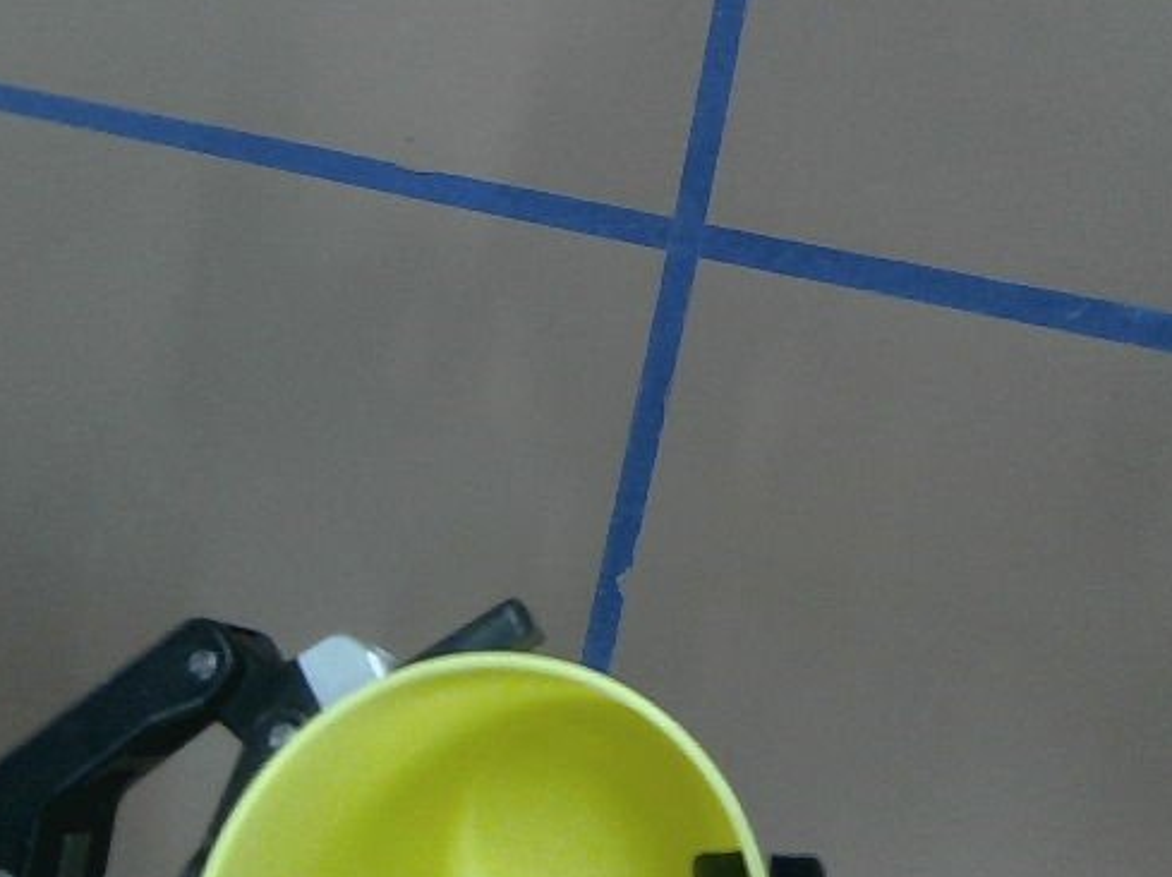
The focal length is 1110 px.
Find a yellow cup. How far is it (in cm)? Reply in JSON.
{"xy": [475, 777], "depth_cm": 19.5}
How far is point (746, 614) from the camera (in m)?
0.351
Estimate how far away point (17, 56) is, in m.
0.460
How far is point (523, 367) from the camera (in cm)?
37.8
